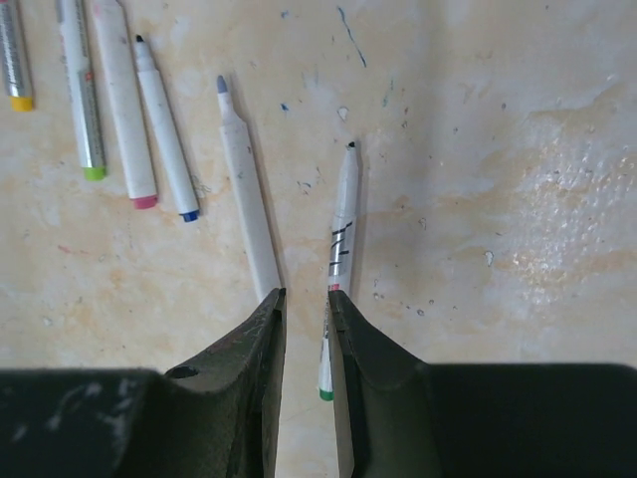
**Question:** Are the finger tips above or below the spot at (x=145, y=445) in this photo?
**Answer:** above

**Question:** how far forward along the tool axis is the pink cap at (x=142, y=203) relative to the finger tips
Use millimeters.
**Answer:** 63 millimeters

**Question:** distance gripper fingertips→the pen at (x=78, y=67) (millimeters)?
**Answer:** 156 millimeters

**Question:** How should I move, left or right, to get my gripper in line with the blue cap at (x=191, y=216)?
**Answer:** left

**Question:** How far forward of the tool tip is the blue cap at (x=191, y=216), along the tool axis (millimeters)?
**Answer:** 54 millimeters

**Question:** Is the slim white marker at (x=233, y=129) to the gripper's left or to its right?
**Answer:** left

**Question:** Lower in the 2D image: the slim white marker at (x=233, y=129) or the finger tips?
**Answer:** the finger tips

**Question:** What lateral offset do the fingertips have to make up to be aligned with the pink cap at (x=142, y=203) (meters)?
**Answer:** 0.086 meters to the left

